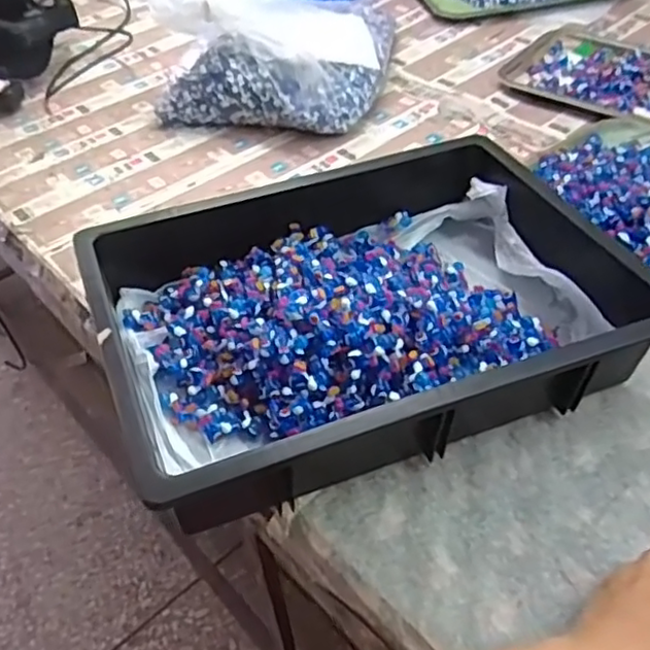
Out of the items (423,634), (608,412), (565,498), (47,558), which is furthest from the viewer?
(47,558)

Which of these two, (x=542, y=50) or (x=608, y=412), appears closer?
(x=608, y=412)

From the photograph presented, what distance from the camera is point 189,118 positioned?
929 millimetres

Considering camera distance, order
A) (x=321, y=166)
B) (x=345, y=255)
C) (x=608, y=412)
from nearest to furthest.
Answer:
(x=608, y=412) → (x=345, y=255) → (x=321, y=166)

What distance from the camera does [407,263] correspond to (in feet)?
2.21

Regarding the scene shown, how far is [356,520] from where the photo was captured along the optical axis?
50.1 centimetres

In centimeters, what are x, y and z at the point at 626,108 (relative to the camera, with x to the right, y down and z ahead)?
(41.2, -29.7, 94.7)

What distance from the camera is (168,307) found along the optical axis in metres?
0.63

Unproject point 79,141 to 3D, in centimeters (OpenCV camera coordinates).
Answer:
(-35.4, -26.4, 91.8)

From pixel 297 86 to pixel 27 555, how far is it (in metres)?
1.06

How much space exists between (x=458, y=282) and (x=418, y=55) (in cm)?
58.3

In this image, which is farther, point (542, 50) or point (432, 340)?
point (542, 50)

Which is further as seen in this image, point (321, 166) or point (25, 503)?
point (25, 503)

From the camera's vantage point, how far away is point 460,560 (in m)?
0.48

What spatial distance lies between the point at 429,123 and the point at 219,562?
2.697ft

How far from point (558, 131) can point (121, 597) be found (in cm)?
110.4

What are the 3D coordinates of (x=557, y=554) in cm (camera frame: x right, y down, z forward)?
(16.8, 16.7, 49.1)

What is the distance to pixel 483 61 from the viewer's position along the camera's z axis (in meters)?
1.09

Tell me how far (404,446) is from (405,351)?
0.269 ft

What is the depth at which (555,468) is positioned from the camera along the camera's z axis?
0.54 metres

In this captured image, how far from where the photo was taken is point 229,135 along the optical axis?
0.93 meters

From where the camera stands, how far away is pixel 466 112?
3.154 ft

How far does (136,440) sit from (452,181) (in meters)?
0.47
